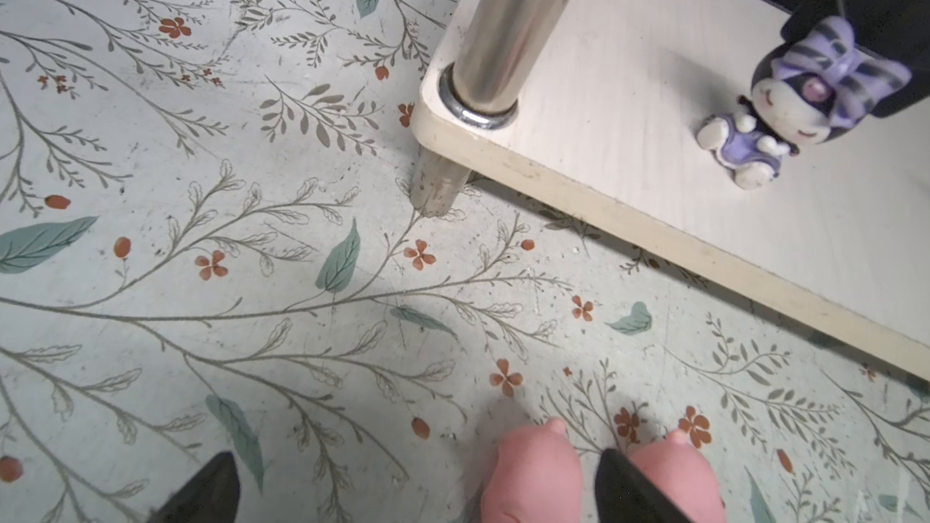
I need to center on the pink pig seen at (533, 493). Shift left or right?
right
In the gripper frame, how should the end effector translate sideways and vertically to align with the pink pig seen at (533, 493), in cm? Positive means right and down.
(3.9, 4.4)
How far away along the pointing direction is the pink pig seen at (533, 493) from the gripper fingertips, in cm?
2.5
